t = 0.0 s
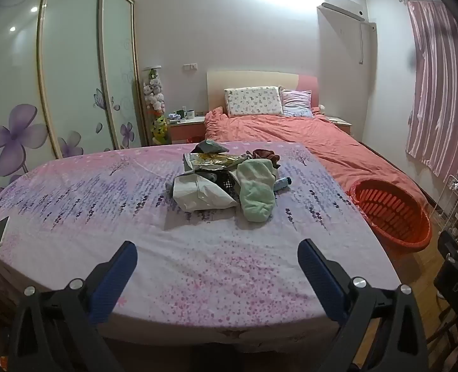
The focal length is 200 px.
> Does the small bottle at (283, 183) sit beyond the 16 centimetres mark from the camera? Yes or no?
Yes
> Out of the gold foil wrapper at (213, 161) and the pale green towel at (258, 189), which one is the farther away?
gold foil wrapper
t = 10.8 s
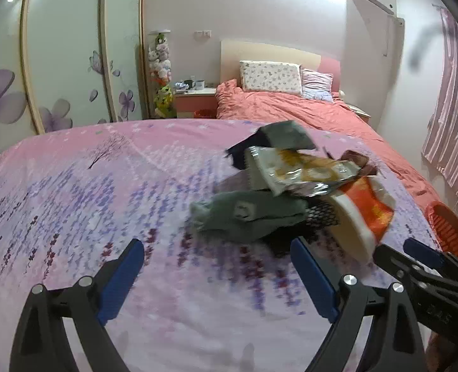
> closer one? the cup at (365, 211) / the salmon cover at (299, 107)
cup
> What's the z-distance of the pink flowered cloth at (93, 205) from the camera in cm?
21.4
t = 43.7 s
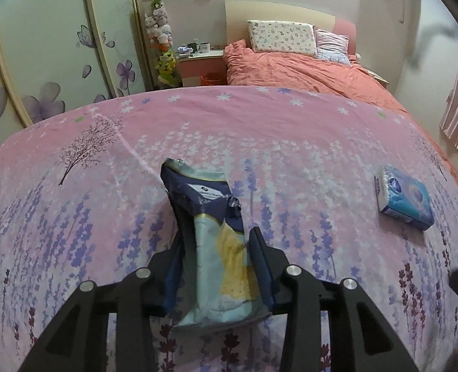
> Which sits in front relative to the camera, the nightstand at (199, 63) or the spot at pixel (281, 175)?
spot at pixel (281, 175)
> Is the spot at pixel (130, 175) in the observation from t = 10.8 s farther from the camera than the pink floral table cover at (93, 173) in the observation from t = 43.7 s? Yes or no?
Yes
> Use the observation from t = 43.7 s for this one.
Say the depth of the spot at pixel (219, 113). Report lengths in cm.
22.4
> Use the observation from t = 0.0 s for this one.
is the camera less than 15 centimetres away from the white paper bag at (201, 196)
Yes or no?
No
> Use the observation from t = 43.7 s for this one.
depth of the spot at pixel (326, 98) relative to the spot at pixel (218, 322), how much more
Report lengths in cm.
19.8
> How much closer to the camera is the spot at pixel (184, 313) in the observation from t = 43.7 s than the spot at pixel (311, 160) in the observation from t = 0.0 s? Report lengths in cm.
43.3
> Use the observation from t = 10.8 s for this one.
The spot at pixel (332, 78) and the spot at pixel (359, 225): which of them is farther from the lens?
spot at pixel (332, 78)
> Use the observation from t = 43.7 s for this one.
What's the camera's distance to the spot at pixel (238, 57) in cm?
119.1
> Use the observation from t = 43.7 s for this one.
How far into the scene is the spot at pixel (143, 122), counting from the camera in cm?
22.1
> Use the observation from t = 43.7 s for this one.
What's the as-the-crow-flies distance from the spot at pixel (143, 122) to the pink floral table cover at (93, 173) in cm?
9.4
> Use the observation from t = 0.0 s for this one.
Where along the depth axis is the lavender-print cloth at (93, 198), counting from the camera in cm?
37.7
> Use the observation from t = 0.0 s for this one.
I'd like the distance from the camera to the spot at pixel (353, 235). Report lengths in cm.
27.9
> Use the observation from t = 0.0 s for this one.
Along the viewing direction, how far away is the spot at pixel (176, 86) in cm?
204.2
